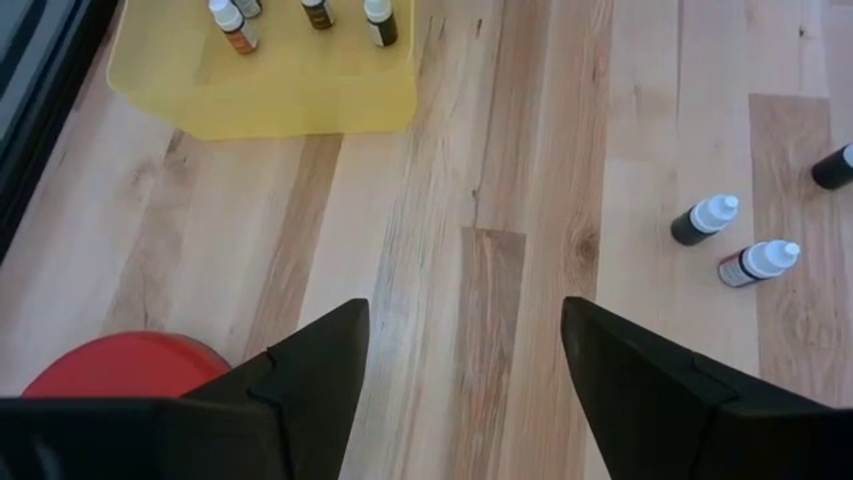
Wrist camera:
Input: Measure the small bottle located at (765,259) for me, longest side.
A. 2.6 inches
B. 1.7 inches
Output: B.
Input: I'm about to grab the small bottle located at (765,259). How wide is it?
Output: 0.7 inches.
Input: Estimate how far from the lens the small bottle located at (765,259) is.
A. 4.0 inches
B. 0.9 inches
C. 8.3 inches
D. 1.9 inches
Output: C.
